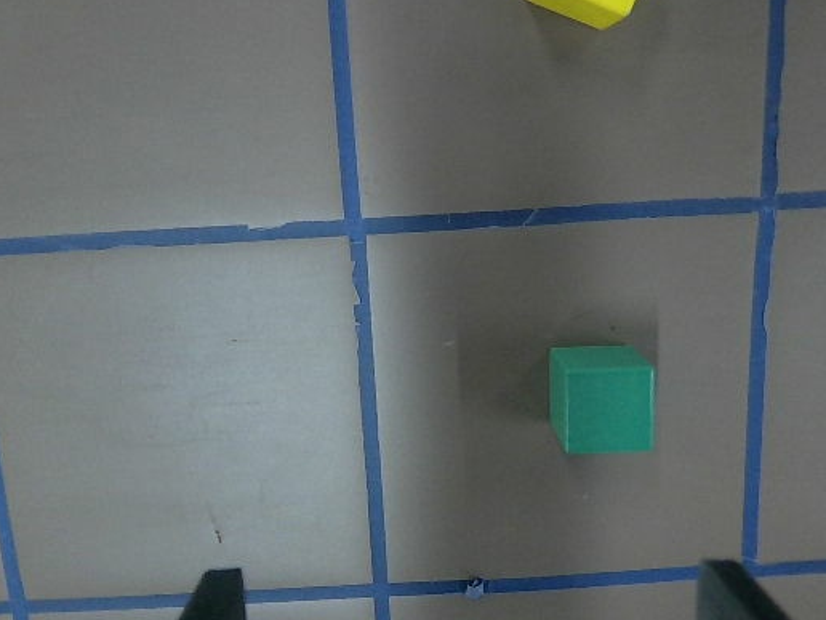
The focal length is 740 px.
Going 0.45 m along the direction the fingers point: short of the green block still? Return JSON. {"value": false}
Which way to the green block from the tool tip, left or right? Return JSON. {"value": "right"}
